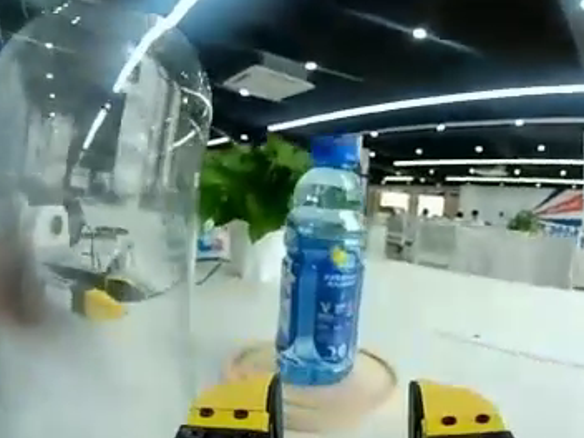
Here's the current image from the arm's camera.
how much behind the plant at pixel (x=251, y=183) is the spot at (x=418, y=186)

158.8 inches.

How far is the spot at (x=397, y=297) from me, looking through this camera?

27.4 inches.

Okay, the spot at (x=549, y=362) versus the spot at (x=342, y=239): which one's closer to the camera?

The spot at (x=342, y=239).

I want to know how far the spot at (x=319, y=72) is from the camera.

153.3 inches.

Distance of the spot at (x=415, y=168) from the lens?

188.6 inches.

